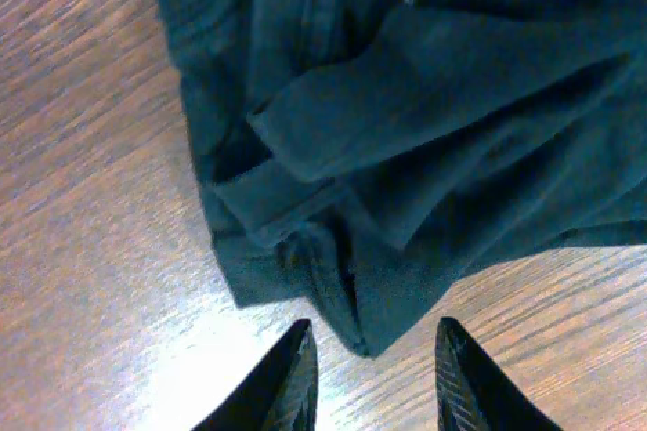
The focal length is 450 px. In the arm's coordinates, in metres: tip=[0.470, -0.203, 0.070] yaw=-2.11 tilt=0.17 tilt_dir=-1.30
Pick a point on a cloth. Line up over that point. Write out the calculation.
Cloth: at (567, 105)
Where the gripper would land: (357, 227)
Error right in the picture ~ 0.061 m
Error up in the picture ~ 0.042 m
Picture right, in the arm's axes = (cos(yaw), sin(yaw)) = (cos(-2.11), sin(-2.11)) = (-0.513, -0.858)
Picture up, in the arm's axes = (-sin(yaw), cos(yaw)) = (0.858, -0.513)
Move = error right * picture right + error up * picture up = 0.061 * (-0.513, -0.858) + 0.042 * (0.858, -0.513) = (0.005, -0.074) m
Goal = tip + move = (0.470, -0.203) + (0.005, -0.074) = (0.475, -0.277) m
Length of the move = sqrt(0.005**2 + (-0.074)**2) = 0.074 m
Lined up before moving (within 0.02 m)? 0.074 >= 0.02, so no
